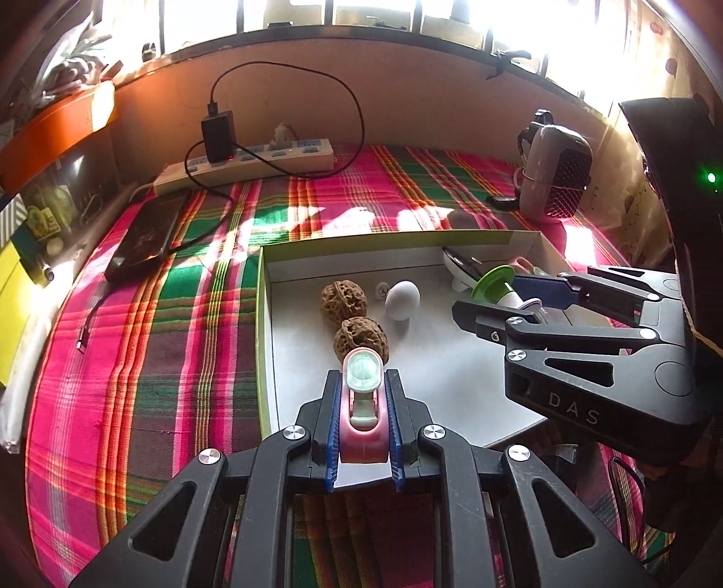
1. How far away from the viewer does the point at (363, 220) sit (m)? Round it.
Approximately 0.26 metres.
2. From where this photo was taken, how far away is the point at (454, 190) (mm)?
About 330 millimetres from the camera.
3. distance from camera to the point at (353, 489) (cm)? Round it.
Roughly 11 centimetres.
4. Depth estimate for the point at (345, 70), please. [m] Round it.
That's 0.32 metres.
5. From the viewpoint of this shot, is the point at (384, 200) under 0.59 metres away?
yes
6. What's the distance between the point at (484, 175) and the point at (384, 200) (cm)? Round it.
~22 centimetres
